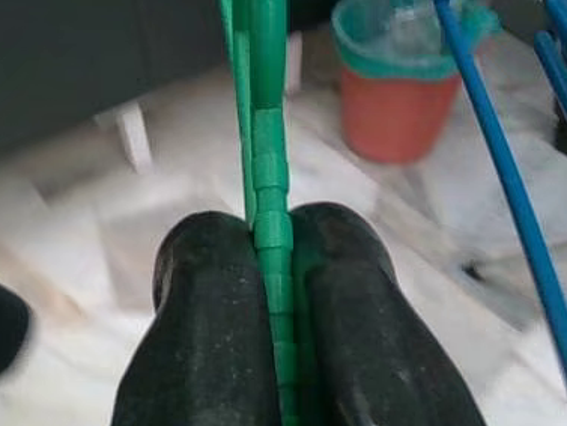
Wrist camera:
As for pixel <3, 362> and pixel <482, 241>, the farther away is pixel <482, 241>.
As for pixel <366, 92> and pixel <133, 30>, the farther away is pixel <366, 92>.
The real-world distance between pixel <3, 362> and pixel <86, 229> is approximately 72.4 cm.
